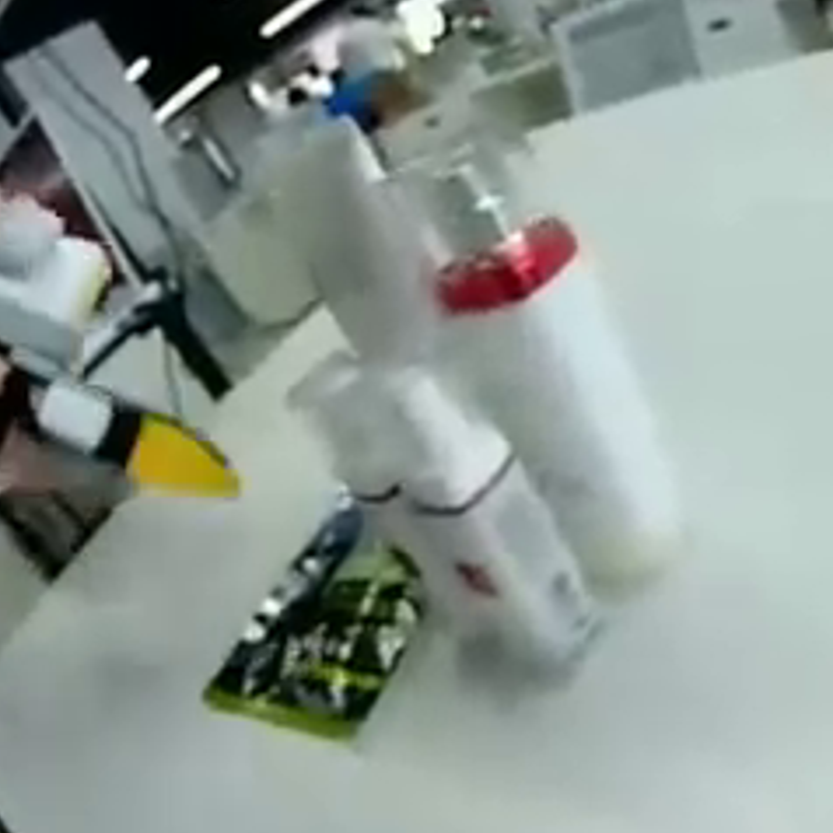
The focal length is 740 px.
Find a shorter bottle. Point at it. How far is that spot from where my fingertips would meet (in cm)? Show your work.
Where the fingertips would meet: at (471, 827), depth ≈ 12.8 cm
Shorter bottle: at (484, 530), depth ≈ 21.0 cm
Ahead = object depth − fingertip depth = 21.0 − 12.8 = 8.2 cm
Right of the fingertips ≈ 1.0 cm
Down from the fingertips ≈ -5.4 cm
Total distance = √(ahead² + right² + down²) = √(8.2² + 1.0² + (-5.4)²) = 9.9 cm
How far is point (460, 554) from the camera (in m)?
0.220
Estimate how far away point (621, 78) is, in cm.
155.1
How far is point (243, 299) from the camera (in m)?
3.797
